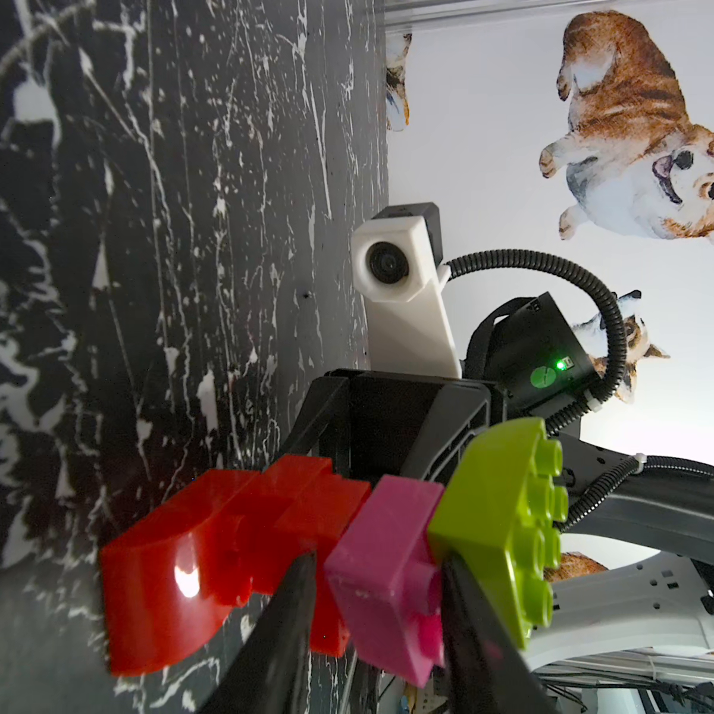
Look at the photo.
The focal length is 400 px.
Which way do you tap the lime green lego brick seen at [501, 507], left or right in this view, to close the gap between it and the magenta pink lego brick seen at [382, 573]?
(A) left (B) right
A
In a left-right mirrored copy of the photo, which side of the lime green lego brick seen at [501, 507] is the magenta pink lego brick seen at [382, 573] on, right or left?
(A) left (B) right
B
